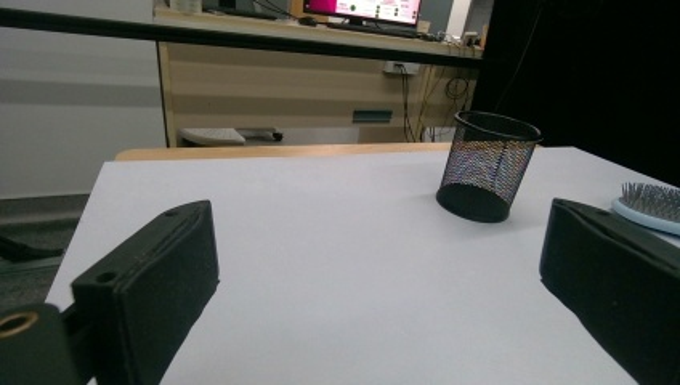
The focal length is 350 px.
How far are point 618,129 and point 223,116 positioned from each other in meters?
1.534

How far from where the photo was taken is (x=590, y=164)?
612mm

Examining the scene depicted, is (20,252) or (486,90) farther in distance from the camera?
(486,90)

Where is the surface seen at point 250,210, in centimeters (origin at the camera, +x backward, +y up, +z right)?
(-33.5, -1.8, -8.6)

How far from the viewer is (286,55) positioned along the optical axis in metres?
1.400

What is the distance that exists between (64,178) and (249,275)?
55.37 inches

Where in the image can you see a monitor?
(363, 8)

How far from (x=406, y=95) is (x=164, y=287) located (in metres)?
1.743

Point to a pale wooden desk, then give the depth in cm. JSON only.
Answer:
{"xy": [265, 79], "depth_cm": 142.1}

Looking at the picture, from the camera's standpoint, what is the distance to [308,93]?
1523 mm

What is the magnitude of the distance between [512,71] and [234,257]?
1.535 m

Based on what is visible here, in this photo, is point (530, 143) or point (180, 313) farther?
point (530, 143)

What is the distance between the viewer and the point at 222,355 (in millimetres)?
194

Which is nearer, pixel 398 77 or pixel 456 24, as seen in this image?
pixel 398 77

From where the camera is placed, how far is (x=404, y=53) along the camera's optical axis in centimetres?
124.9

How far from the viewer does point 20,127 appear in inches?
45.34

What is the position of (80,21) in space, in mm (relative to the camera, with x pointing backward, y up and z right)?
(-864, 428, -651)

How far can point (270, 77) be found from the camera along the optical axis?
142.3 cm

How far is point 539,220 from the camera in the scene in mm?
392
